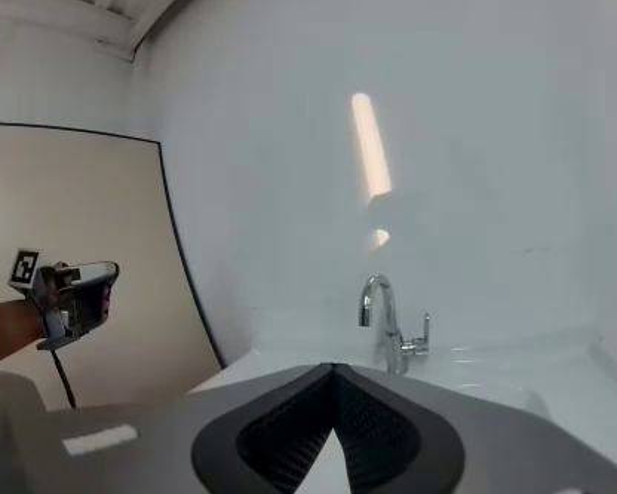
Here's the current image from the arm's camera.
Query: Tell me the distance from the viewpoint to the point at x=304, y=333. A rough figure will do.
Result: 0.69 metres
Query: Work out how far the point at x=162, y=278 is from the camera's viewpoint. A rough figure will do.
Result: 0.87 metres
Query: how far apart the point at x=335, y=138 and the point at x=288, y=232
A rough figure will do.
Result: 0.30 metres
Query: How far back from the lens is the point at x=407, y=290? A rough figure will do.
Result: 0.52 metres
